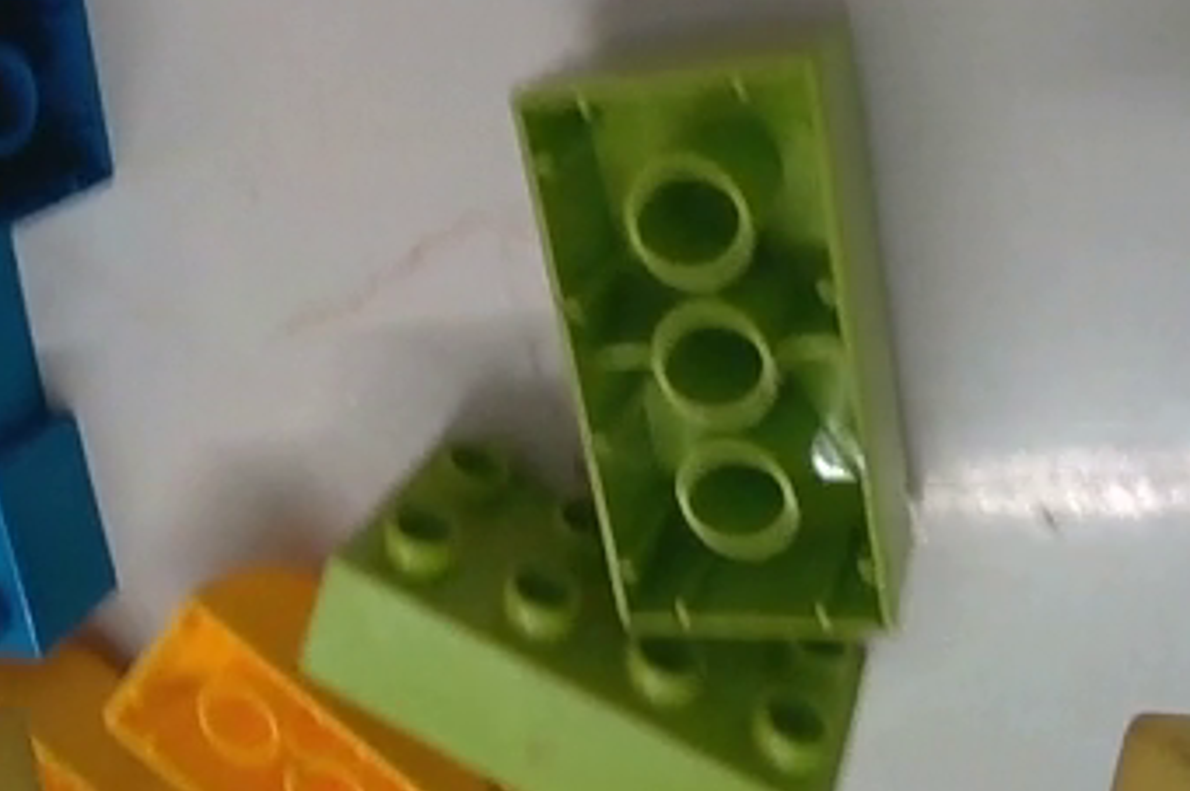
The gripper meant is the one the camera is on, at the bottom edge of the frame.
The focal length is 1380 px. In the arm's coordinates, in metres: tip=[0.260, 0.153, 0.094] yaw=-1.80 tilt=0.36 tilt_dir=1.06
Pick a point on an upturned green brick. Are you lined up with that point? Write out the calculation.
Upturned green brick: pixel (722, 341)
Where the gripper would land: (766, 414)
Gap right in the image ≈ -0.005 m
Gap up in the image ≈ 0.006 m
Image right, in the arm's axes = (cos(yaw), sin(yaw)) = (cos(-1.80), sin(-1.80)) = (-0.227, -0.974)
Image up, in the arm's axes = (-sin(yaw), cos(yaw)) = (0.974, -0.227)
Move = gap right × image right + gap up × image up = -0.005 × (-0.227, -0.974) + 0.006 × (0.974, -0.227) = (0.007, 0.004) m
Goal = tip + move = (0.260, 0.153) + (0.007, 0.004) = (0.267, 0.157) m
Distance to move = √(0.007² + 0.004²) = 0.008 m
Lined up (within 0.02 m)? 0.008 < 0.02, so yes
